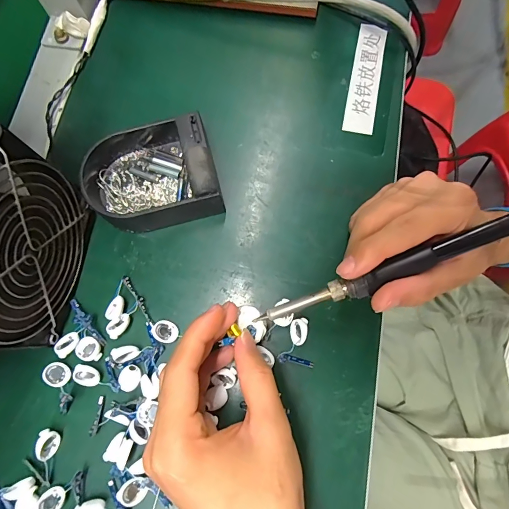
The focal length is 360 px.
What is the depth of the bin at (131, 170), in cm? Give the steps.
Opposite edges: (82, 195), (213, 160)
Real size ≈ 10.6 cm
Size in the image = sqrt((213 - 82)^2 + (195 - 160)^2) = 136 px
Depth = focal length * real size / size in the image = 360 * 10.6 / 136 = 28.1 cm
